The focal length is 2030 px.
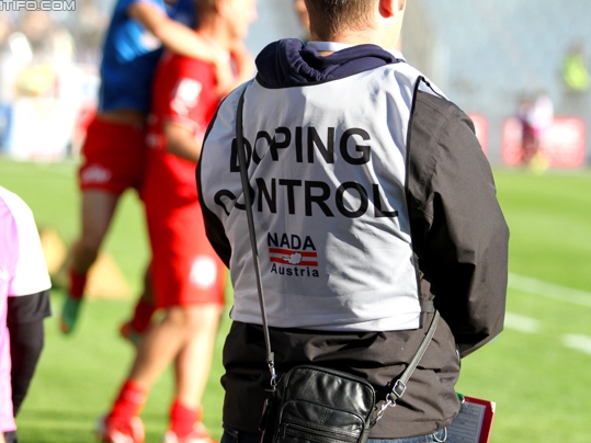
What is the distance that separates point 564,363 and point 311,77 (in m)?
8.88

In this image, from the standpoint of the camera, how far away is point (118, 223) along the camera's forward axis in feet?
90.2

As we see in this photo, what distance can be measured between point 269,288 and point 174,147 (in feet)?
14.6

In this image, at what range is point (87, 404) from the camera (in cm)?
1064

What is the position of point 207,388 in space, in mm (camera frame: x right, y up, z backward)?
(-499, -951, -11526)

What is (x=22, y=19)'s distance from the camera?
188 ft

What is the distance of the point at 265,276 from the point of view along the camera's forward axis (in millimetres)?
4578

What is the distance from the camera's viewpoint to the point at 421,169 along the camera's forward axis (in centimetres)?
417

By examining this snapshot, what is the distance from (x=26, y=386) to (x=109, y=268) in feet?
39.4

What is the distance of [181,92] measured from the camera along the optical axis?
9027 mm

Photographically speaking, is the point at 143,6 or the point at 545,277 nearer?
the point at 143,6

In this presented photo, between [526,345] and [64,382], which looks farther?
[526,345]

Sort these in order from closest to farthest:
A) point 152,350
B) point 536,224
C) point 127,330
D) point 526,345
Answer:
point 152,350
point 127,330
point 526,345
point 536,224

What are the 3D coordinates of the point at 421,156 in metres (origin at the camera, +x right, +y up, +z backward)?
(0.26, 0.13, -4.16)

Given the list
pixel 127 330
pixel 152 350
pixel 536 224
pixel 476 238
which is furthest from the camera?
pixel 536 224

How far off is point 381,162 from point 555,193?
36.0 metres

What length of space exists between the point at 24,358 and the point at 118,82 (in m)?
4.39

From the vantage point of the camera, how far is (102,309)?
52.6 feet

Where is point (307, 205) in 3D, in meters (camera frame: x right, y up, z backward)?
(0.03, 0.03, -4.38)

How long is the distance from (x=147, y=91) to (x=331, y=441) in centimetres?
584

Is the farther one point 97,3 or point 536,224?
point 97,3

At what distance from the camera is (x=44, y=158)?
52.7m

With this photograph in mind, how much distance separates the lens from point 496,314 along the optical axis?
4.49 m
